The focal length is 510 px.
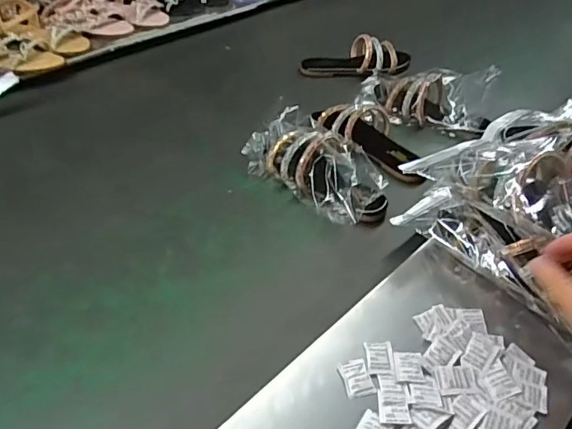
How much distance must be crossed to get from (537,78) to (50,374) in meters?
1.20

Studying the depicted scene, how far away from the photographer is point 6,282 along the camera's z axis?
0.65 meters

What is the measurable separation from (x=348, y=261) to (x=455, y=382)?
205mm

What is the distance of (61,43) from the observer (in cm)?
105.5

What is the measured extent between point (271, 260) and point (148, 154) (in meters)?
0.32

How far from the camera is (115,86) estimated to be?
0.96 meters

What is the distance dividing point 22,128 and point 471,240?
70.9 centimetres

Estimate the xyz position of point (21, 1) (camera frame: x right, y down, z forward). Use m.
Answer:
(-0.599, -0.483, 1.188)

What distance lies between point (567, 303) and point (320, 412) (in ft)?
0.80

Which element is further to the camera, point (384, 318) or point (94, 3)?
point (94, 3)

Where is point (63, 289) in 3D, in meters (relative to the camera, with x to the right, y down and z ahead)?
(-0.270, 0.092, 0.632)

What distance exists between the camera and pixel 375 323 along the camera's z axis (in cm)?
56.5

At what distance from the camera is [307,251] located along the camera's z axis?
673mm

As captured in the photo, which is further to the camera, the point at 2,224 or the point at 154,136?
the point at 154,136

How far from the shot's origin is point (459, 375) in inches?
19.89

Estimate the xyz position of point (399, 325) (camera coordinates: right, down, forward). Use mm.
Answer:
(127, 125, 560)

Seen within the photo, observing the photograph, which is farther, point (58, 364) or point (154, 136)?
point (154, 136)

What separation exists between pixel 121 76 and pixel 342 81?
0.44m

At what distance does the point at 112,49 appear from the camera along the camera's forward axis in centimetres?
108.1

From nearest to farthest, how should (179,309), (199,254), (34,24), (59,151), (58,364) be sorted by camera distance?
1. (58,364)
2. (179,309)
3. (199,254)
4. (59,151)
5. (34,24)

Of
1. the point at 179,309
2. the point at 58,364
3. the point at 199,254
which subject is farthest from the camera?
the point at 199,254

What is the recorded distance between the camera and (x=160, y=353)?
0.56 metres

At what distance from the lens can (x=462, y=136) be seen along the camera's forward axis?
0.89 m
